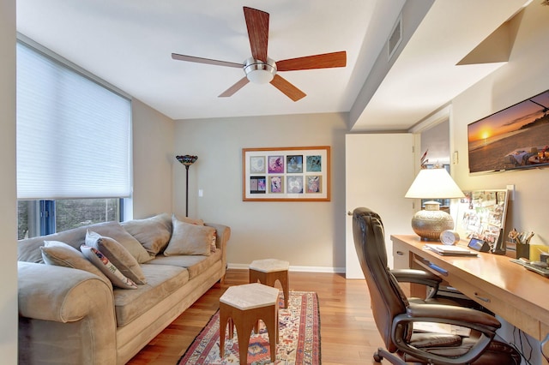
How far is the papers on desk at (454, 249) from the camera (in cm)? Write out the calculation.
Edge pixels: (426, 248), (476, 252)
Physical span ≈ 33.3 cm
Apparent span = √((476 - 426)² + (252 - 248)²) = 50 px
Focal length ≈ 250 px
Distance = focal length · physical span / apparent span = 250 · 33.3 / 50 = 166.5 cm
